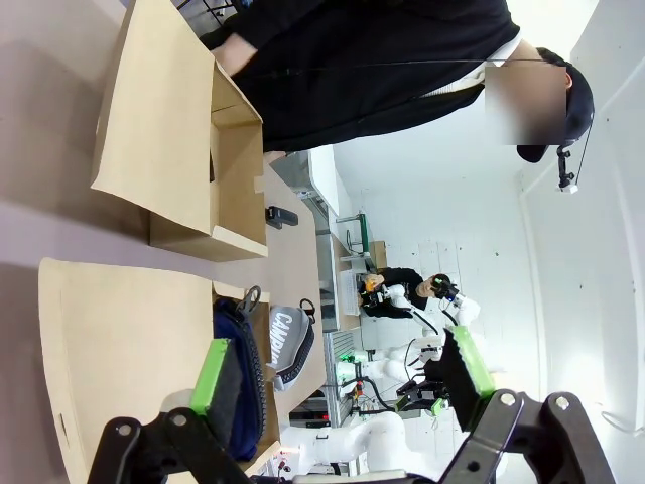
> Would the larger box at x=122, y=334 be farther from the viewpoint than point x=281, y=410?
No.
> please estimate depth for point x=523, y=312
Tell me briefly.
3329 millimeters.
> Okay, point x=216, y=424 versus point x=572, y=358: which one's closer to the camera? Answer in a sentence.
The closer one is point x=216, y=424.
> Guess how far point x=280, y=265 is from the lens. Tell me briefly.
Close to 873 millimeters.
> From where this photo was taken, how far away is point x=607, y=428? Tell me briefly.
Close to 2071 millimeters.
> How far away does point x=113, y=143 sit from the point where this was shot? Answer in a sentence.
The camera is 232 millimeters from point x=113, y=143.
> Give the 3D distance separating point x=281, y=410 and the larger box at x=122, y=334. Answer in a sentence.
That's roughly 582 millimeters.
